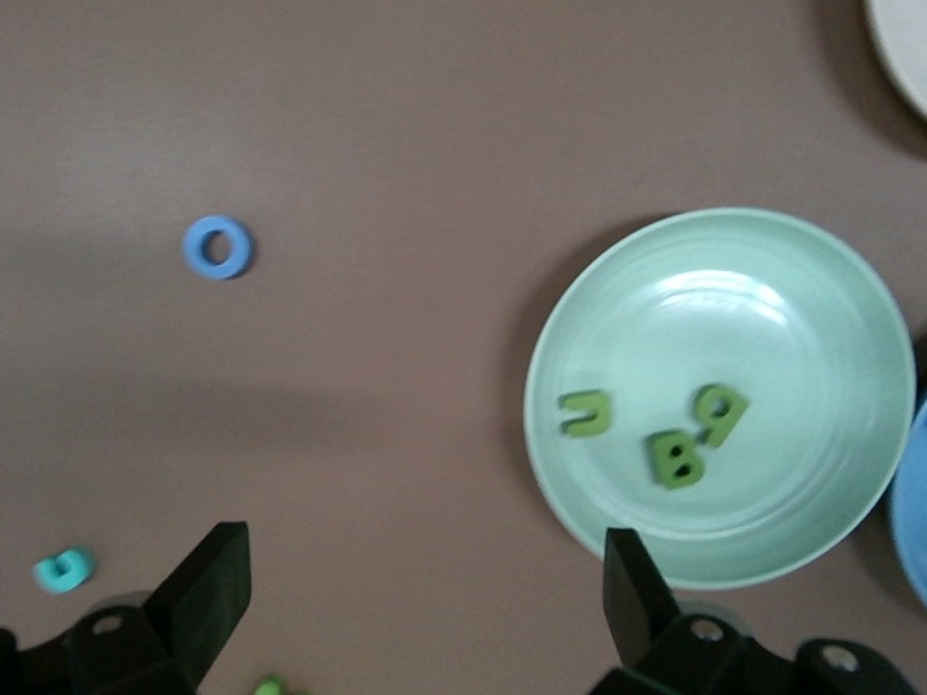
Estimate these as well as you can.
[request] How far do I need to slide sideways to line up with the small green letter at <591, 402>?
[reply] Right 7.6 cm
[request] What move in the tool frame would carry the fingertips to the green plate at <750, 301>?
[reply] Right 16.1 cm, then up 6.2 cm, then forward 16.2 cm
